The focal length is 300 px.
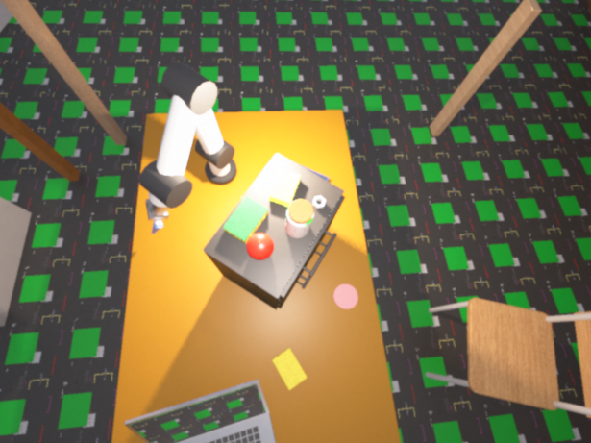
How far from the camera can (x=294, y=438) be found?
3.146 feet

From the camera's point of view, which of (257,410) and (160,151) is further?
(257,410)

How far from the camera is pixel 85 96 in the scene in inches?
70.52

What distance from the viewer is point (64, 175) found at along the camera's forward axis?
80.40 inches

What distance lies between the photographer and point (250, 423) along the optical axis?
0.95 metres

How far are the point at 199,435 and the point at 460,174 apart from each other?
2.37 meters

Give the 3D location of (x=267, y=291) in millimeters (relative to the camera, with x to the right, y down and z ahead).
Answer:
(-71, 177, 772)

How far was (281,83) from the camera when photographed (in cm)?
256.9

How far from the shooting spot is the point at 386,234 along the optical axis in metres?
2.15

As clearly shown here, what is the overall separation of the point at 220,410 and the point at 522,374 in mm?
1418

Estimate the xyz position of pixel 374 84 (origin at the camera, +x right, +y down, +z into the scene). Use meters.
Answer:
(0.681, -1.194, 2.640)

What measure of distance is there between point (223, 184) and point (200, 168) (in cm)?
12.7

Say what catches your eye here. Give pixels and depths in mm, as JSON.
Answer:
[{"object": "sponge", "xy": [284, 187], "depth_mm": 847}, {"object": "coaster", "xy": [345, 296], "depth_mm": 1123}, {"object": "jar", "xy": [299, 218], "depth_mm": 722}]

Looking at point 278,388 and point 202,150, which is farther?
point 202,150

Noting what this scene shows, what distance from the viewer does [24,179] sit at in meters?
2.10

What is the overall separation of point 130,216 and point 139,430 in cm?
154.6

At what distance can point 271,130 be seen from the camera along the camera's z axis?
136.6cm

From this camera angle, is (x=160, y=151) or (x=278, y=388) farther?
(x=278, y=388)
